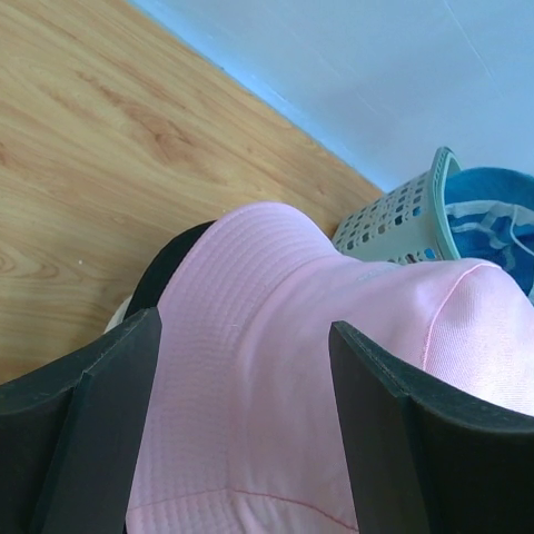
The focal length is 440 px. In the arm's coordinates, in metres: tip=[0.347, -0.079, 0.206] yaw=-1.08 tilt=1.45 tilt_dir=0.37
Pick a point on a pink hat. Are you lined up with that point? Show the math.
Pink hat: pixel (243, 455)
Spot straight below the gripper: (30, 408)
Offset right in the image ≈ 0.047 m
Offset up in the image ≈ -0.033 m
Image right, in the arm's axes = (cos(yaw), sin(yaw)) = (cos(-1.08), sin(-1.08)) = (0.471, -0.882)
Image up, in the arm's axes = (-sin(yaw), cos(yaw)) = (0.882, 0.471)
Move = offset right × image right + offset up × image up = 0.047 × (0.471, -0.882) + (-0.033) × (0.882, 0.471) = (-0.007, -0.057) m
Goal = tip + move = (0.347, -0.079) + (-0.007, -0.057) = (0.340, -0.136) m
Distance to move = √((-0.007)² + (-0.057)²) = 0.057 m
Lined up (within 0.02 m)? 0.057 ≥ 0.02, so no
